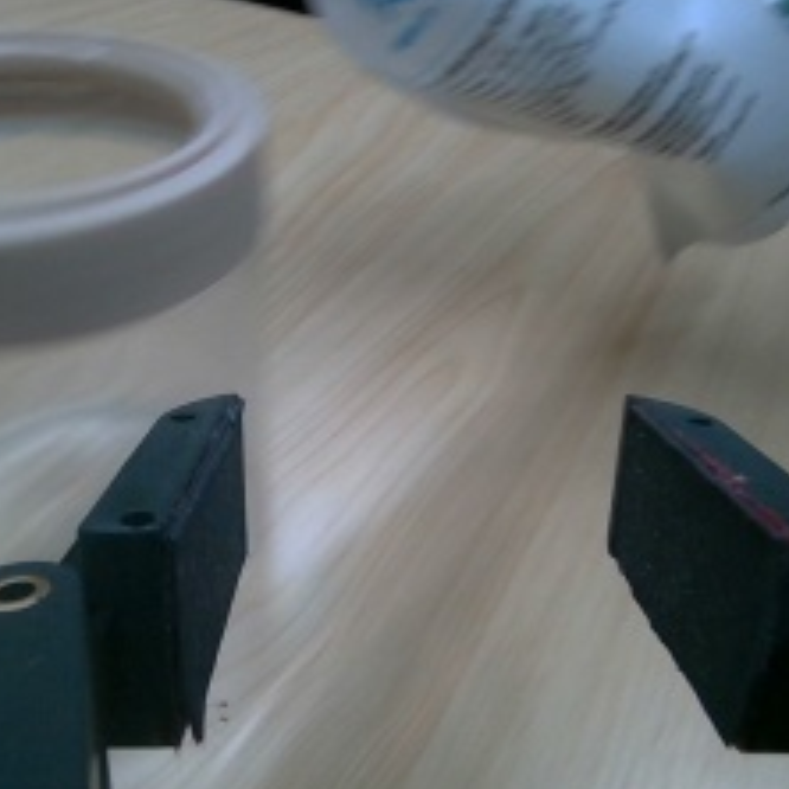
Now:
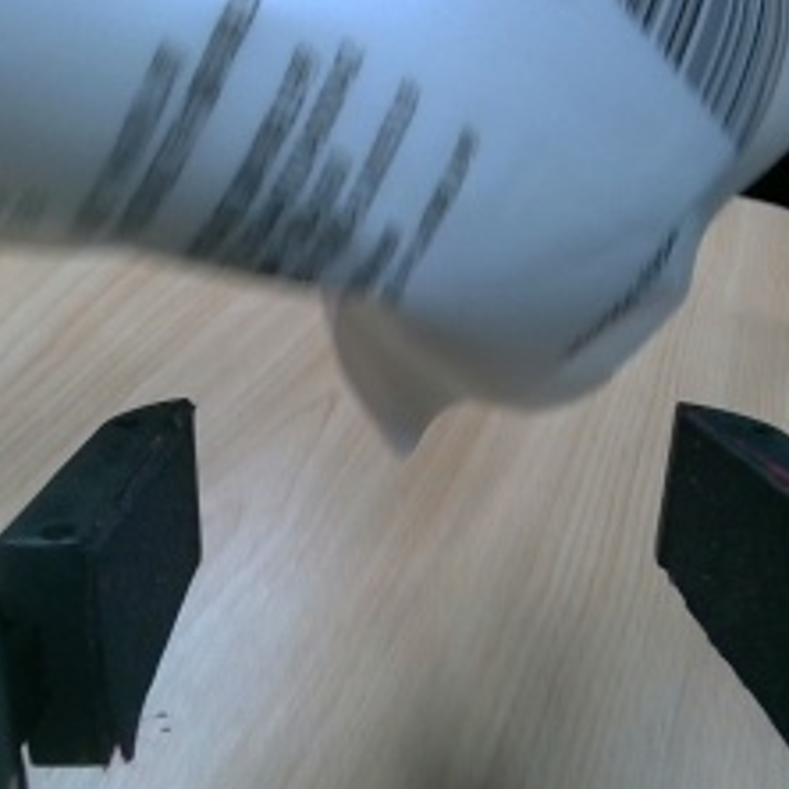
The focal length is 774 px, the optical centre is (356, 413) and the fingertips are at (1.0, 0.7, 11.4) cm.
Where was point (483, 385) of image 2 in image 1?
[720, 220]
